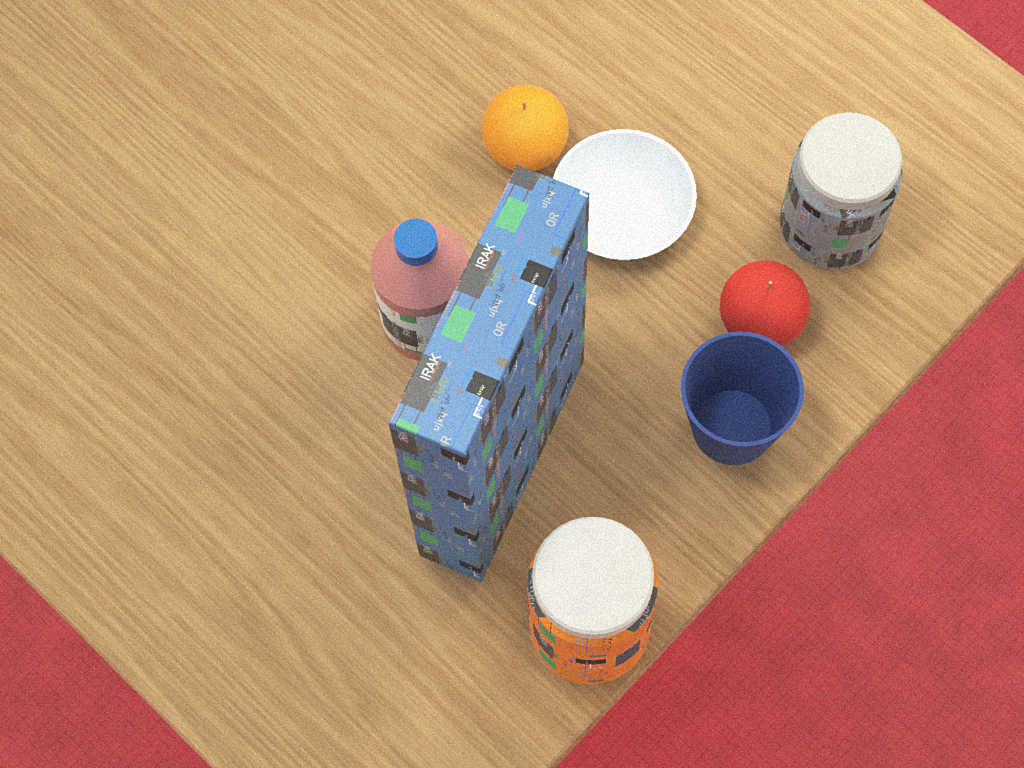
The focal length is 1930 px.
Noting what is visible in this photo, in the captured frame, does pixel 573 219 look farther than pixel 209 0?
No

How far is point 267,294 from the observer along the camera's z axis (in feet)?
4.828

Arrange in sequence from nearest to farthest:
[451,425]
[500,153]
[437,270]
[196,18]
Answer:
[451,425] → [437,270] → [500,153] → [196,18]

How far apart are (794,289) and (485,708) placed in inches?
14.70

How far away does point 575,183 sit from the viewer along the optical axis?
1.487m

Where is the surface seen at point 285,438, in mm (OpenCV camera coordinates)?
(-167, 40, 1429)

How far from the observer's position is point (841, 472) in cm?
232.7

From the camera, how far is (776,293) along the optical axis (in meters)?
1.397

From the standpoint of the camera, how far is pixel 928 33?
154.2cm

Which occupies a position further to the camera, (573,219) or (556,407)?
(556,407)

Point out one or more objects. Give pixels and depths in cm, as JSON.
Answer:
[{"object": "bowl", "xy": [631, 192], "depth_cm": 149.2}]

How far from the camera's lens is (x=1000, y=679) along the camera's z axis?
7.321 ft

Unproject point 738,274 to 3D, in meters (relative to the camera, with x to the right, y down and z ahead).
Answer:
(0.166, -0.080, 1.414)

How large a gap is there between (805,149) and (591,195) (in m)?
0.187

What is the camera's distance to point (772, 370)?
1387 mm

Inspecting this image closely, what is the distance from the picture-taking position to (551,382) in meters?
1.334

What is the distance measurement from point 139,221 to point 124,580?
28.7 centimetres

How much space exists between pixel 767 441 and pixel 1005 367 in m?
1.121
